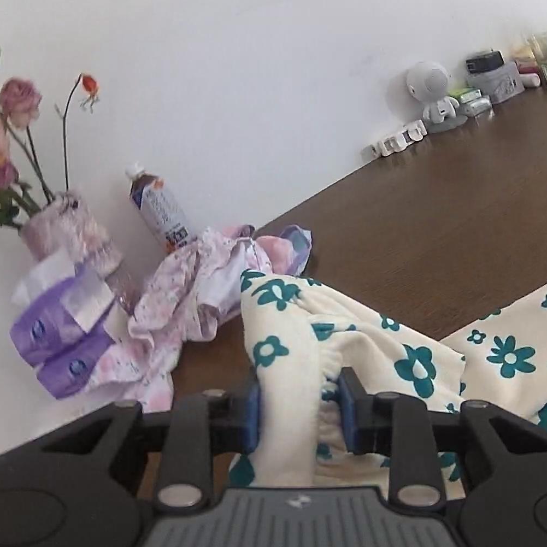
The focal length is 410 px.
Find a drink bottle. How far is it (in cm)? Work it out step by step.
Pixel: (158, 207)
Endpoints: (143, 216), (174, 195)
Size in the image = sqrt((174 - 143)^2 + (216 - 195)^2) = 37 px
Physical size ≈ 6.0 cm
Depth = focal length * physical size / size in the image = 410 * 6.0 / 37 = 66.5 cm
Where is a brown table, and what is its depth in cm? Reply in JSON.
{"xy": [518, 192], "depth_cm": 39.4}
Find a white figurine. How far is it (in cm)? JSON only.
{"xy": [432, 92], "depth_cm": 66.2}
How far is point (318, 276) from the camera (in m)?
0.464
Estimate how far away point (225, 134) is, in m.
0.654
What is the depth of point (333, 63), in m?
0.656
